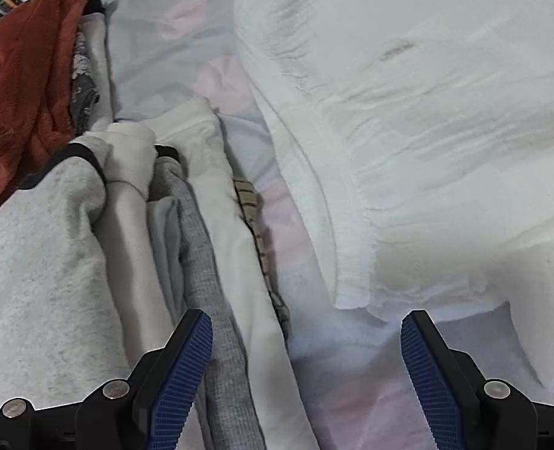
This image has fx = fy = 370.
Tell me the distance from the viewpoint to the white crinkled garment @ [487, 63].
0.206 metres.
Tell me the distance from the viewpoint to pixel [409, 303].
0.196 metres.
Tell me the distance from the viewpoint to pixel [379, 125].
0.231 metres.
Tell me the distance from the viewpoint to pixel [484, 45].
0.209 metres.
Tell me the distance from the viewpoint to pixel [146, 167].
0.215 metres.
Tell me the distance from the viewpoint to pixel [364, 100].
0.240 metres.
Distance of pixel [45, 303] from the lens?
0.150 metres.
